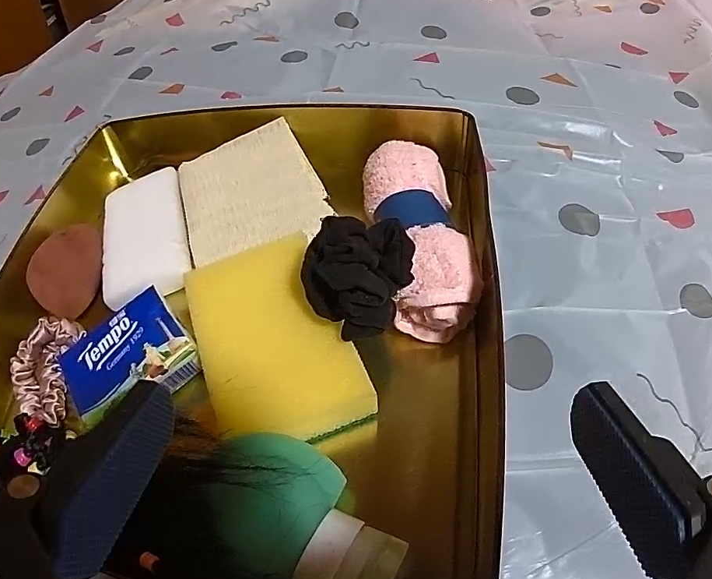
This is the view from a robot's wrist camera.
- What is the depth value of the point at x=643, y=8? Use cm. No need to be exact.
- Relative to the camera, the point at x=643, y=8 sits at a depth of 50 centimeters.
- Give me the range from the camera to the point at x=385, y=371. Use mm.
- Relative to the camera, the point at x=385, y=371 sits at a depth of 243 millimeters.
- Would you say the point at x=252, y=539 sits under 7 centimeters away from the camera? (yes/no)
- No.
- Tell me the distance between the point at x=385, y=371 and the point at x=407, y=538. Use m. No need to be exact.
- In the real scene, the point at x=385, y=371 and the point at x=407, y=538 are separated by 0.09 meters, point to point.
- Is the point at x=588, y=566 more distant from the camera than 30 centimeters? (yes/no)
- No.
